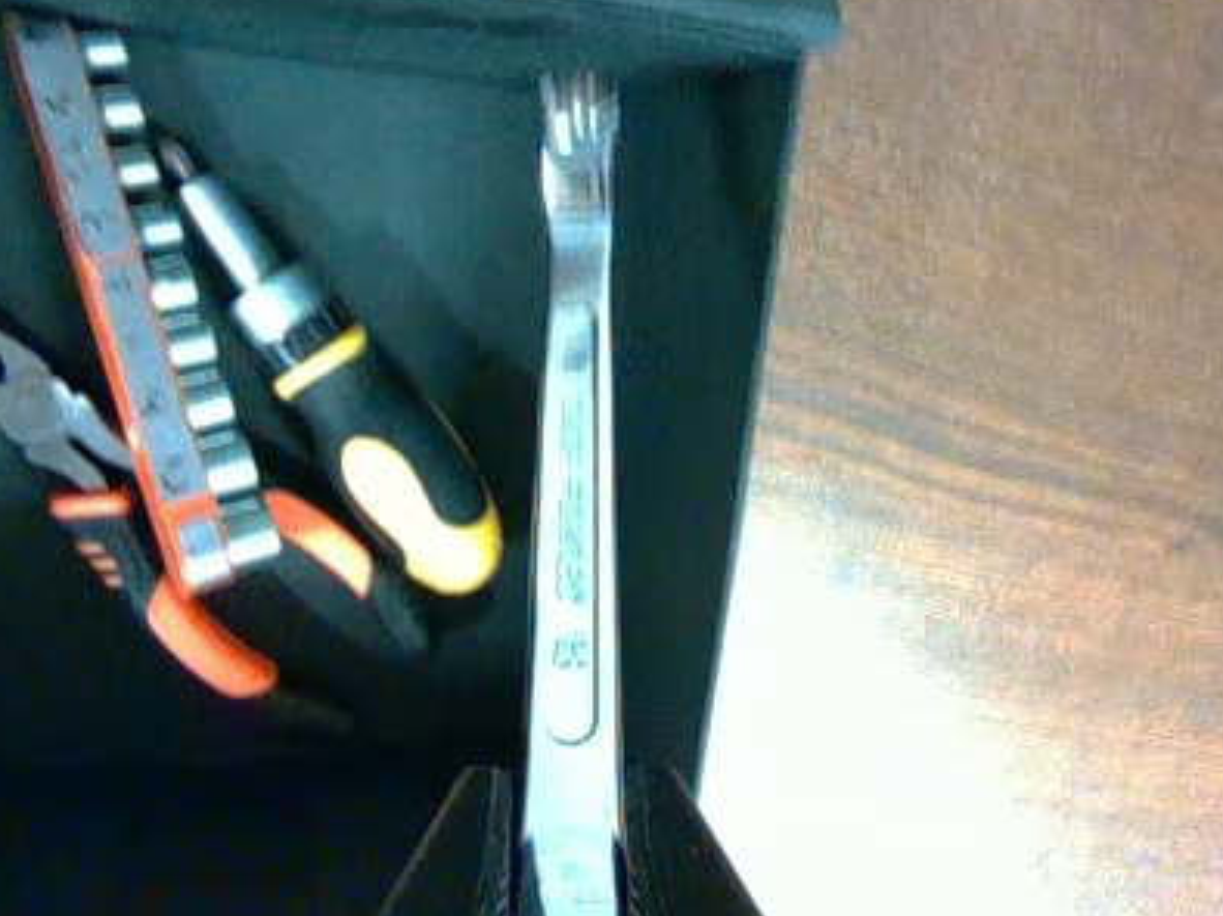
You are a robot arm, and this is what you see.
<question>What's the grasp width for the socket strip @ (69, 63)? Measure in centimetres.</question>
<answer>2.1 cm</answer>
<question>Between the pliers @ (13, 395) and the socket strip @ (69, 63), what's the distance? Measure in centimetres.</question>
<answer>7.0 cm</answer>
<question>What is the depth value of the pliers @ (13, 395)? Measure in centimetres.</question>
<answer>21.5 cm</answer>
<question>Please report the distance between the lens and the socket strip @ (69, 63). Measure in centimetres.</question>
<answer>19.9 cm</answer>
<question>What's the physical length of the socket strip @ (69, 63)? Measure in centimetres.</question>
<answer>11.8 cm</answer>
